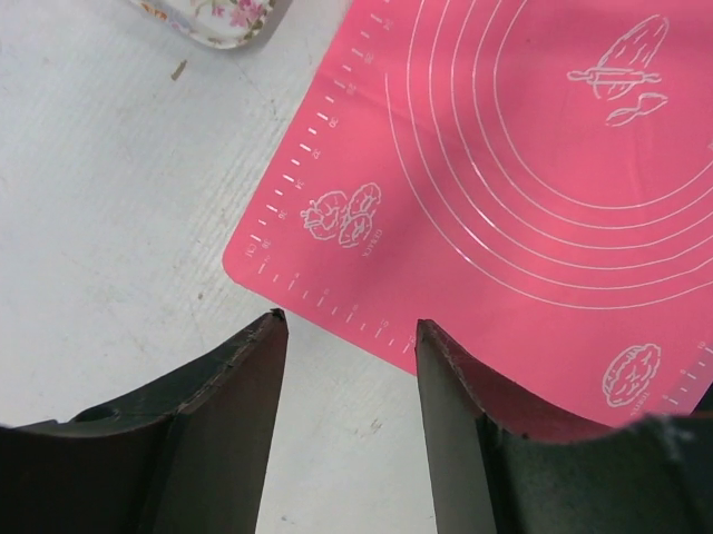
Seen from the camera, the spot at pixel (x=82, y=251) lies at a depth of 27.4 centimetres.
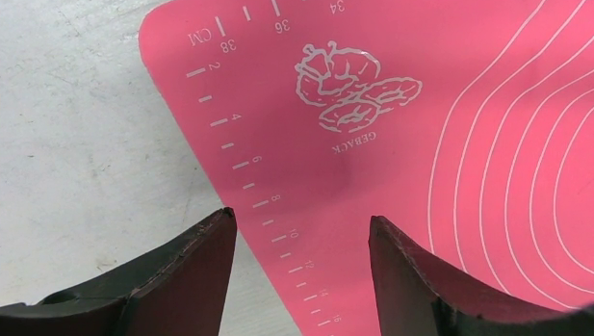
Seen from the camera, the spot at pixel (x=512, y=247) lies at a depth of 19.4 centimetres.
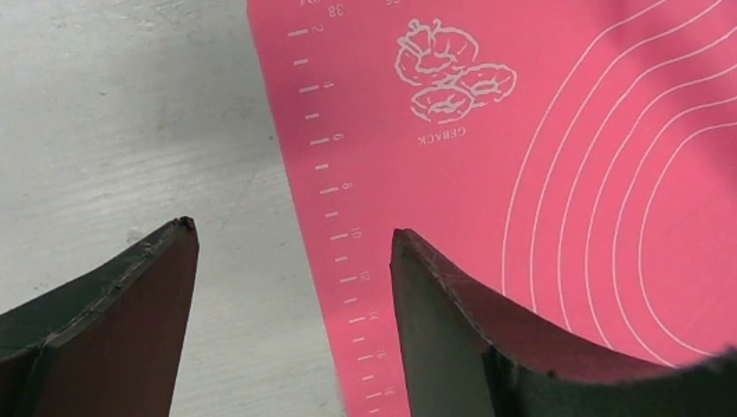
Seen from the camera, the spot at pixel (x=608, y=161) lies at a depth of 23.8 centimetres.
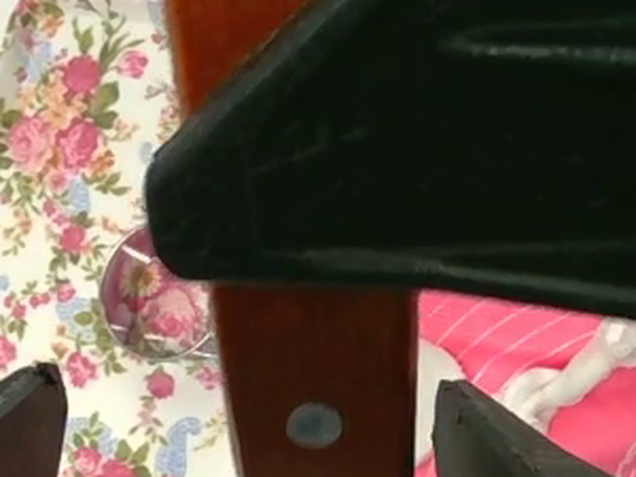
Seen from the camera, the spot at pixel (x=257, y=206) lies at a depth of 8.8 centimetres.
